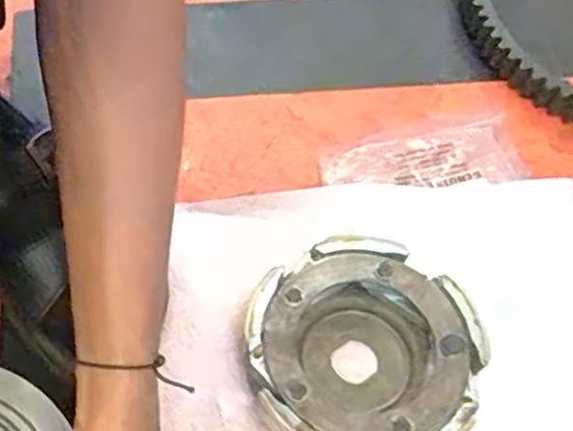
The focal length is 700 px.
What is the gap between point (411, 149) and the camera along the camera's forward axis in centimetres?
52.4

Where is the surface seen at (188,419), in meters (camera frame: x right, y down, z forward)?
(-0.061, 0.126, 0.414)

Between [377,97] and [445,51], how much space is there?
0.285 ft

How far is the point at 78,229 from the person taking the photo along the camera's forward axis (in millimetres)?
318

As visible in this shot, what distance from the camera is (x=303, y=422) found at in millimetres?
393

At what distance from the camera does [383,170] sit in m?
0.510

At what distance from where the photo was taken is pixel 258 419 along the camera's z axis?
420 millimetres

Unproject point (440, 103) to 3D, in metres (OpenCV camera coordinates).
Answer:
(0.115, -0.084, 0.573)

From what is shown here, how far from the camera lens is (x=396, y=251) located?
1.507ft

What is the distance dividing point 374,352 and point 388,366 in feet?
0.040

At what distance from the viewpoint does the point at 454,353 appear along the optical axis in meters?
0.425

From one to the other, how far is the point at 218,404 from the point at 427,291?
146mm

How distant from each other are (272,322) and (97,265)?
14.2cm

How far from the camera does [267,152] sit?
1.730ft

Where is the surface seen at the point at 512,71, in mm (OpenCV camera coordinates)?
(171, -109, 583)

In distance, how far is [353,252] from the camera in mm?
453

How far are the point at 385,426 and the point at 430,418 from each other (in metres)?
0.030
